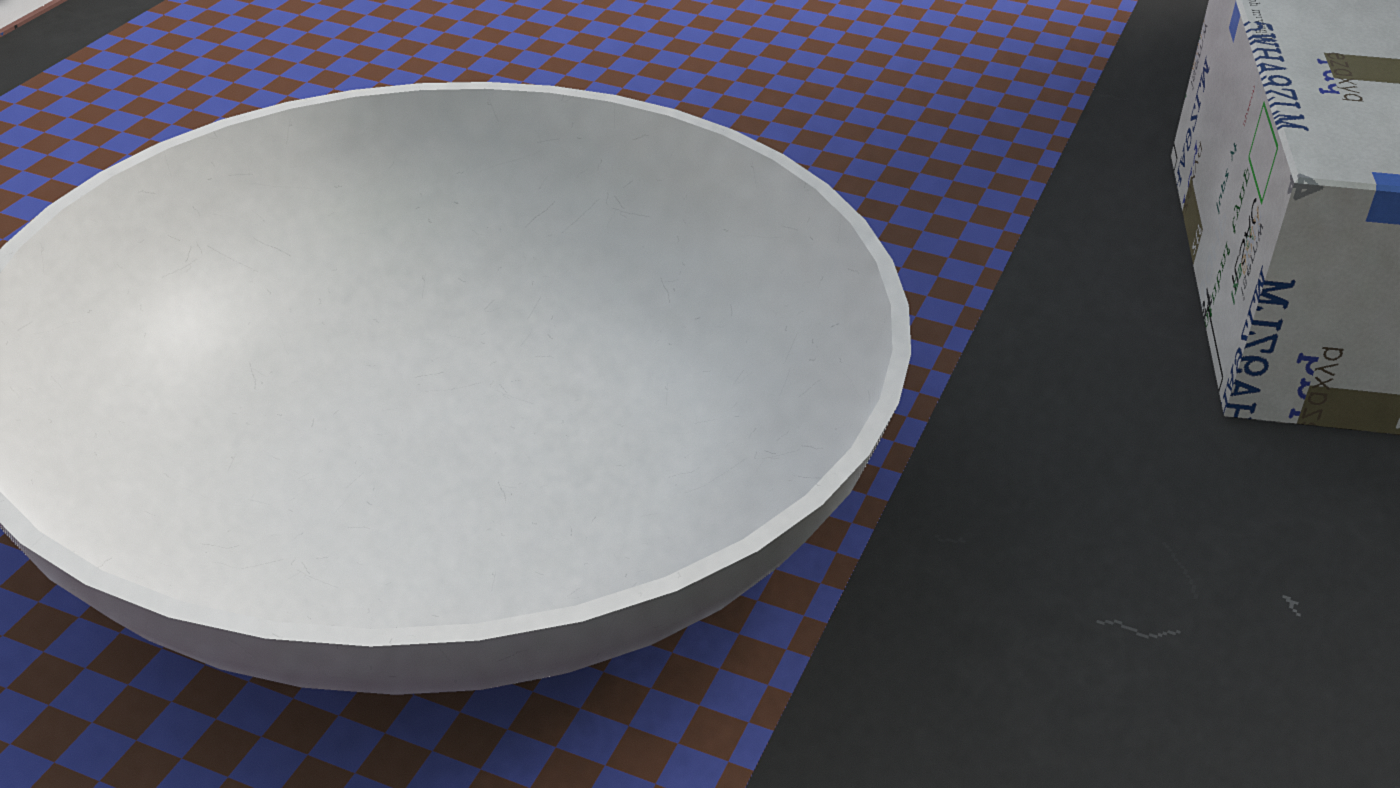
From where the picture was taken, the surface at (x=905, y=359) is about 249 millimetres away.
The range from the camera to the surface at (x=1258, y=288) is 290 millimetres.
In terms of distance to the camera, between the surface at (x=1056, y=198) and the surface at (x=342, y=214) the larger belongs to the surface at (x=1056, y=198).
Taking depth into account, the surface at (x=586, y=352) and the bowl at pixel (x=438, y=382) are 30 millimetres apart.
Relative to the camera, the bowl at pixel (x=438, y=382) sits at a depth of 302 millimetres.
